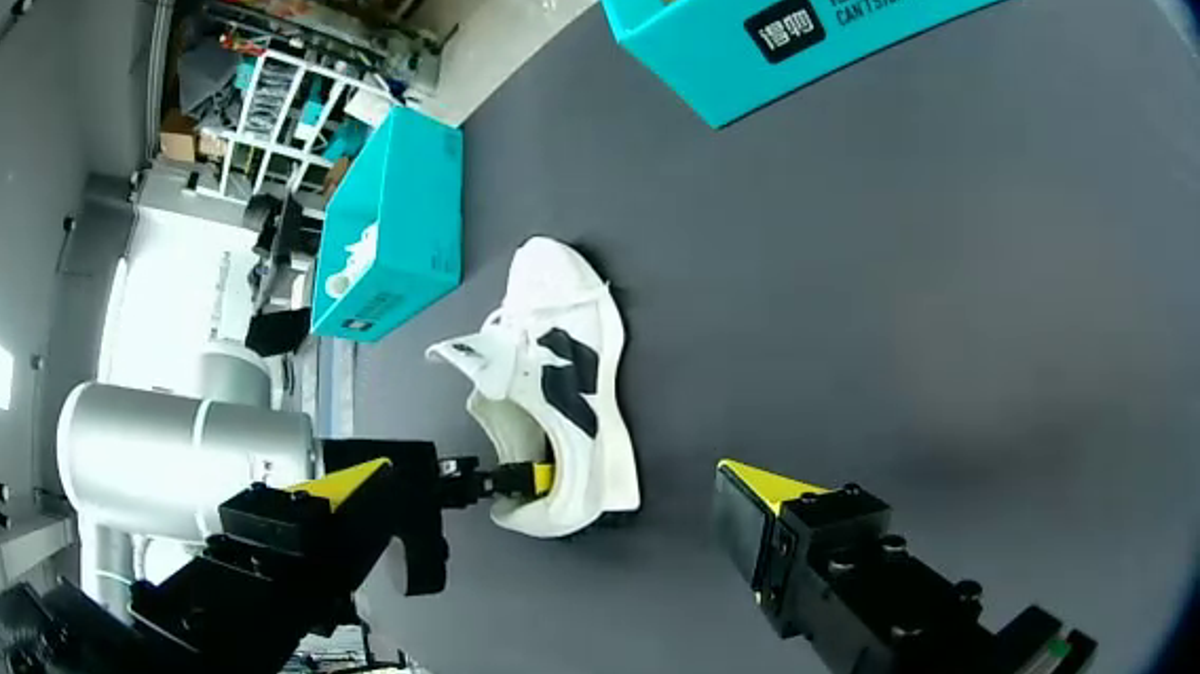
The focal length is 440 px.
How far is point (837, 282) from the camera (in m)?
0.273
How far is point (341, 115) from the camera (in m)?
3.454
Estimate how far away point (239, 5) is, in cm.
193.3
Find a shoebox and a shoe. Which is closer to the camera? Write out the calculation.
Shoebox: pixel (404, 186), depth ≈ 61.7 cm
Shoe: pixel (539, 366), depth ≈ 36.3 cm
Comparison: 36.3 < 61.7
Answer: shoe
